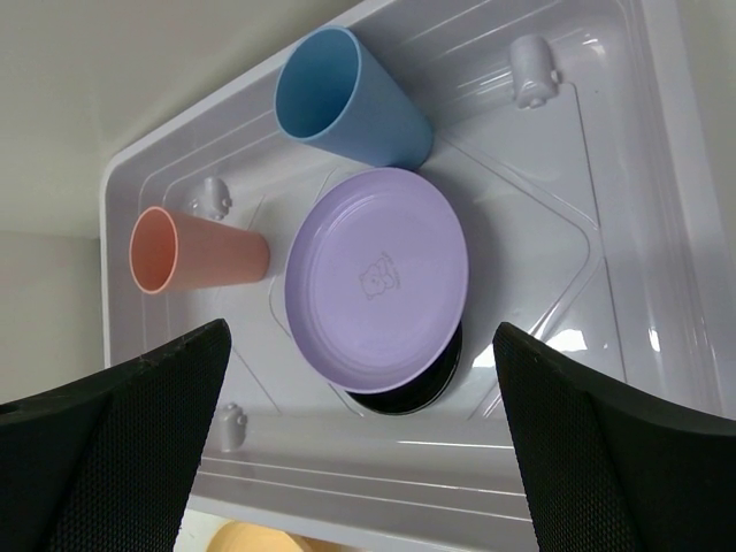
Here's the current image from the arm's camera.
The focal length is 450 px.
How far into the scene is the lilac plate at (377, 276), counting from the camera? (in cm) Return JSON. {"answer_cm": 43.0}
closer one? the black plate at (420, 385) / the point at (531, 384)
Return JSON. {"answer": "point at (531, 384)"}
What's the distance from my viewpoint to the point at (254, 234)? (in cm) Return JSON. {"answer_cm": 53.1}
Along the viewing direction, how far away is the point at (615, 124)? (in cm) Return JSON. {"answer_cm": 32.7}
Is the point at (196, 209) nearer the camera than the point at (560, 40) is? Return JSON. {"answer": false}
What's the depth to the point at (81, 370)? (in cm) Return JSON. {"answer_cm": 75.8}
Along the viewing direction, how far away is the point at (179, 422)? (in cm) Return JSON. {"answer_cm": 11.2}
